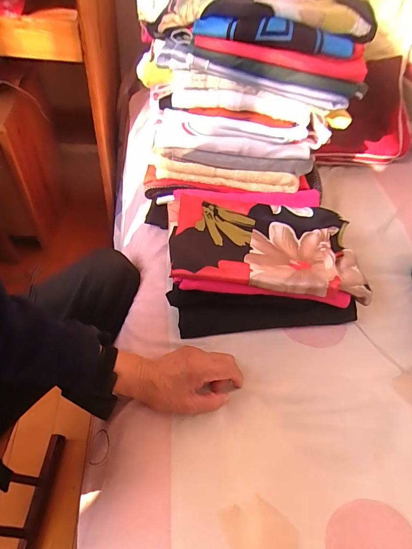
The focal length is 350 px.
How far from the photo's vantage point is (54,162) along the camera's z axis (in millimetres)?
1117

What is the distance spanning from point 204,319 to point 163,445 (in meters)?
0.180

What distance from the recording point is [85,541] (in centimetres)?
37.2

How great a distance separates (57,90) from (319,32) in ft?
3.221

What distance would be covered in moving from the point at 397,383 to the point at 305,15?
51.5 cm

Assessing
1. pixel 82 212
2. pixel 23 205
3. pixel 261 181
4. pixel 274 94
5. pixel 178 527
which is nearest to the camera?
pixel 178 527

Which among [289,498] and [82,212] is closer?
[289,498]

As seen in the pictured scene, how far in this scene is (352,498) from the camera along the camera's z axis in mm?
387

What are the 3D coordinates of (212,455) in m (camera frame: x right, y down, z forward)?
(0.008, 0.220, 0.400)

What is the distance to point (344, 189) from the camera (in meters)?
0.743

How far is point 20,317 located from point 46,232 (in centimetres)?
87.0

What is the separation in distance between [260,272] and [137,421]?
258mm

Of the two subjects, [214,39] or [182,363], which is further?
[214,39]

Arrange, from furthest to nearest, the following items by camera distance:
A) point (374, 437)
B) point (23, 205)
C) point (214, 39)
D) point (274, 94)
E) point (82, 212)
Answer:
point (82, 212), point (23, 205), point (274, 94), point (214, 39), point (374, 437)

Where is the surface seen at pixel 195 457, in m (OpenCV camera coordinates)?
(-0.013, 0.223, 0.398)

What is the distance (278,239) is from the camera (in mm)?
535

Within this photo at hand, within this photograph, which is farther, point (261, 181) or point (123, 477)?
point (261, 181)

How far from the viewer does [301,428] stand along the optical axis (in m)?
0.430

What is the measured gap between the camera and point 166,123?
60.0cm

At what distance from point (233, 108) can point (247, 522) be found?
0.562m

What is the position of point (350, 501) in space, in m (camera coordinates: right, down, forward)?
(0.167, 0.263, 0.385)

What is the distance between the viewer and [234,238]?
20.59 inches

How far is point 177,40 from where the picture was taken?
52.1 cm
